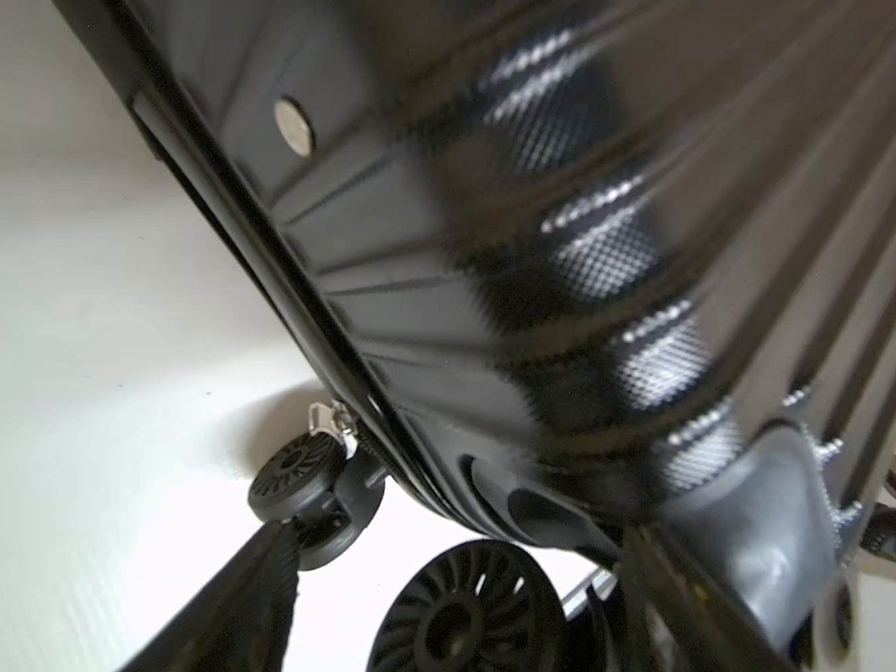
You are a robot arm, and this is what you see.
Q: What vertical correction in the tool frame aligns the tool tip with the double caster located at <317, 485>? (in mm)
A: down 85 millimeters
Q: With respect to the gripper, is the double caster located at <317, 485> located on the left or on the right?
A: left
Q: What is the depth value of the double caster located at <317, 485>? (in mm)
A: 210 millimeters
